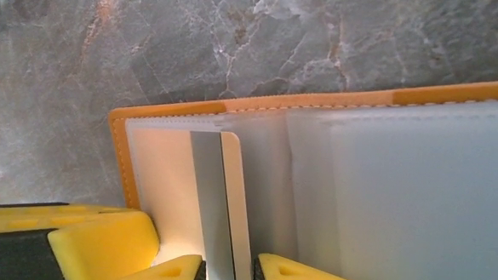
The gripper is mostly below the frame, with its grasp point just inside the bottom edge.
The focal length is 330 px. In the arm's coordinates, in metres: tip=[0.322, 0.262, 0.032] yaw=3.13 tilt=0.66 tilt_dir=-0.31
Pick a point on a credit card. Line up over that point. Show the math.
Credit card: at (226, 206)
Spot straight below the gripper: (233, 266)
Offset right in the image ~ -0.002 m
Offset up in the image ~ 0.018 m
Image right, in the arm's axes = (cos(yaw), sin(yaw)) = (cos(3.13), sin(3.13)) = (-1.000, 0.012)
Image up, in the arm's axes = (-sin(yaw), cos(yaw)) = (-0.012, -1.000)
Move = offset right * image right + offset up * image up = -0.002 * (-1.000, 0.012) + 0.018 * (-0.012, -1.000) = (0.002, -0.018) m
Target = tip + move = (0.322, 0.262) + (0.002, -0.018) = (0.324, 0.244) m
Length of the move = sqrt(0.002**2 + (-0.018)**2) = 0.018 m
Lined up before moving (within 0.02 m)? 0.018 < 0.02, so yes
